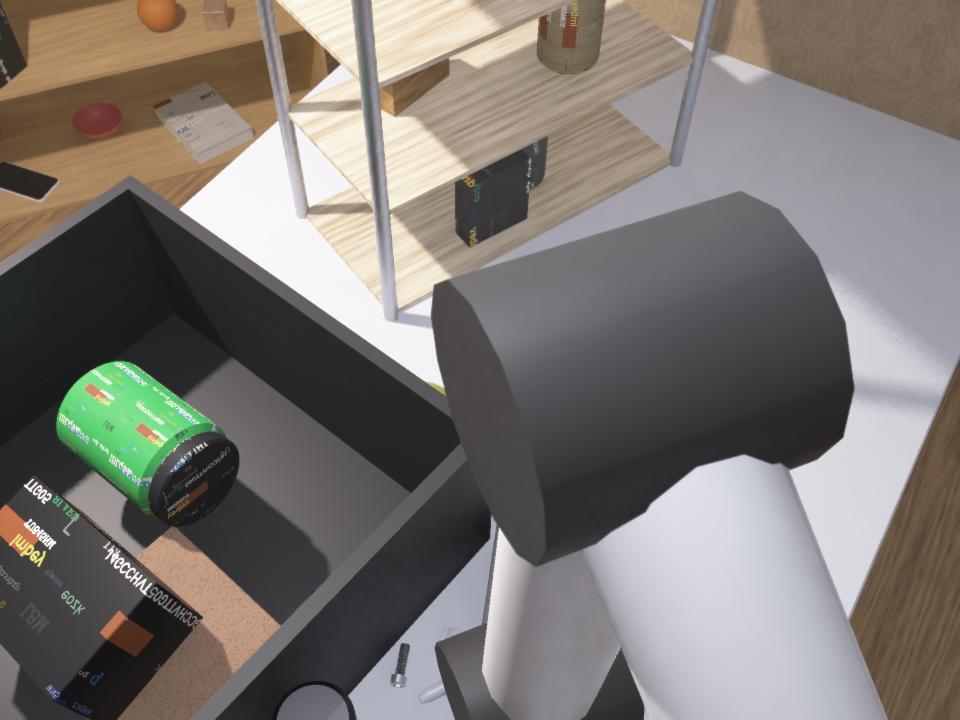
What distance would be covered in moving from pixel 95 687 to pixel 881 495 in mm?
646

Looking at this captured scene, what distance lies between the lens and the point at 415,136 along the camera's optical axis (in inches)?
36.95

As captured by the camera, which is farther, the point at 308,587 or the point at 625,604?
the point at 308,587

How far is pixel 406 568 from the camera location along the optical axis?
0.724 metres

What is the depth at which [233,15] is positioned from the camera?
1.912 m

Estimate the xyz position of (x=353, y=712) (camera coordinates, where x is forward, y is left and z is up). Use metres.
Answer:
(0.638, 0.080, -0.222)

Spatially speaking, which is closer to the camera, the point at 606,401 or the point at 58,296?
the point at 606,401

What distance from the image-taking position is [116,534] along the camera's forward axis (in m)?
0.849

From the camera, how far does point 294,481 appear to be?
88.0 centimetres

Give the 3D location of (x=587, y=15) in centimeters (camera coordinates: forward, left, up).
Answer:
(93.6, -9.9, 31.8)

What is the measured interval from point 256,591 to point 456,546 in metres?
0.170

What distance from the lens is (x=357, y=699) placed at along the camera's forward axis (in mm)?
773

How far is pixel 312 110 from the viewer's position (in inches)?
37.73

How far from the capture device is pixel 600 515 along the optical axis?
267 mm

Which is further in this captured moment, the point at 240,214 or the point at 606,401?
the point at 240,214

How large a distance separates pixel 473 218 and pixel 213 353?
284mm

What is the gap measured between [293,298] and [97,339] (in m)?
0.247
